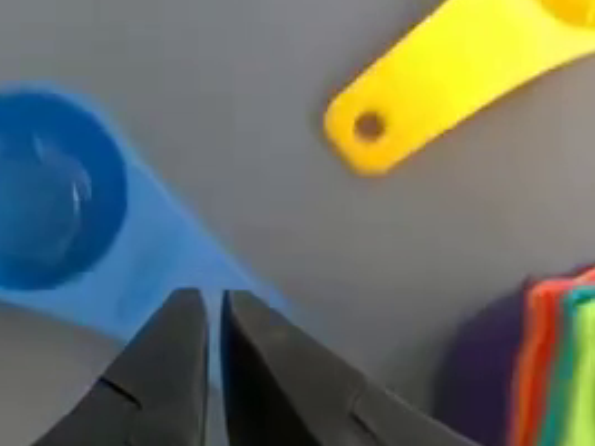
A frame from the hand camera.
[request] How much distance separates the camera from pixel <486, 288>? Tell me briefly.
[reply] That's 0.270 metres.
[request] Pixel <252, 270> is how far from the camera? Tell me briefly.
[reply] 0.247 metres, roughly.
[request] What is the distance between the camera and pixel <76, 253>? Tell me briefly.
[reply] It's about 0.212 metres away.
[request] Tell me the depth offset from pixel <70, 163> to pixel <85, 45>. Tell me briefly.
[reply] Close to 0.034 metres.
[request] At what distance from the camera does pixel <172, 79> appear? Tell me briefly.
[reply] Approximately 0.257 metres.
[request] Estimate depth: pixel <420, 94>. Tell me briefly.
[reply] The camera is 0.264 metres from pixel <420, 94>.
